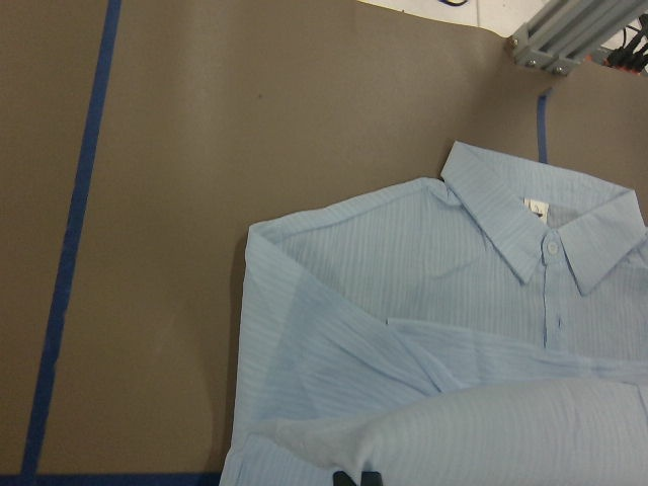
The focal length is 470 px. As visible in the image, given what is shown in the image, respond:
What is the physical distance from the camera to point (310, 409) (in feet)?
1.113

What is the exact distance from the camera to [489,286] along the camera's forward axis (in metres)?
0.407

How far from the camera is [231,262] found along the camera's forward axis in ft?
1.145

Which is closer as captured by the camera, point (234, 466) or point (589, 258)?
point (234, 466)

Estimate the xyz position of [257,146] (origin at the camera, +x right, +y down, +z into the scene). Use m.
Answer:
(-0.053, -0.079, 0.376)

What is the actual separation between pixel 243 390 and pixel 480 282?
0.709 ft

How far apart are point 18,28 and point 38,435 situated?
0.287 meters

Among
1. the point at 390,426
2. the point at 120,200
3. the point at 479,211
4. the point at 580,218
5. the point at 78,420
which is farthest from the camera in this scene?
the point at 580,218

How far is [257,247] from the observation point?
1.166 feet

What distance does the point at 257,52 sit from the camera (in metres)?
0.395

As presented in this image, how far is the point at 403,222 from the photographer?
0.397m

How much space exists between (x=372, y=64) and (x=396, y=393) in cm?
28.4

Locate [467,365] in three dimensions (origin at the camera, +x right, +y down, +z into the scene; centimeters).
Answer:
(11.6, 9.7, 38.2)

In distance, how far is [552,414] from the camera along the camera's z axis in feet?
0.722

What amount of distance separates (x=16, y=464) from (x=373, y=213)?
0.977 feet

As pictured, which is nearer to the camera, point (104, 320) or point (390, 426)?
point (390, 426)

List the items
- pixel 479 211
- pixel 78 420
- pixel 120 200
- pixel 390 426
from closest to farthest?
pixel 390 426, pixel 78 420, pixel 120 200, pixel 479 211

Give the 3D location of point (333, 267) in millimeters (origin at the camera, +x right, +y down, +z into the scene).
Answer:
(7, 17, 370)

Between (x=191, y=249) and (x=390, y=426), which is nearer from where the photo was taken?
(x=390, y=426)

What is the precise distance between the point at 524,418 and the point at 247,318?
19.6cm

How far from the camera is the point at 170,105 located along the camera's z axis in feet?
1.191

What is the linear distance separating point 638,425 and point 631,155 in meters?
0.358

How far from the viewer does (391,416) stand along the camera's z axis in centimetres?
20.0
